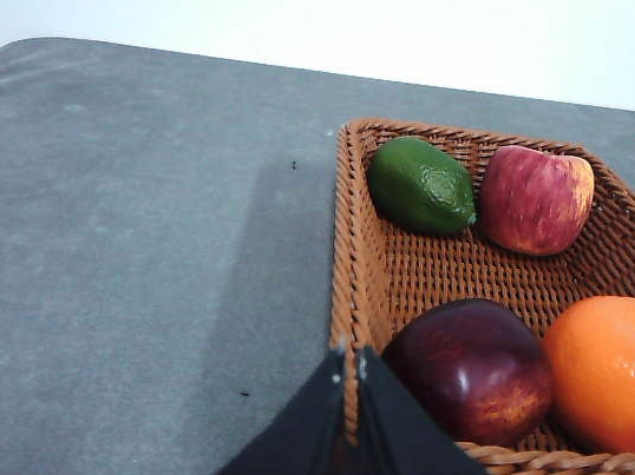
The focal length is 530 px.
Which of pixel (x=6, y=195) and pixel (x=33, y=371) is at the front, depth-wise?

pixel (x=33, y=371)

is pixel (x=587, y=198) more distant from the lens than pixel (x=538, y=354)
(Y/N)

Y

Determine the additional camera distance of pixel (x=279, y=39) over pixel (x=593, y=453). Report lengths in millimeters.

465 millimetres

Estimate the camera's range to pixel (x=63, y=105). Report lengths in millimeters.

523 millimetres

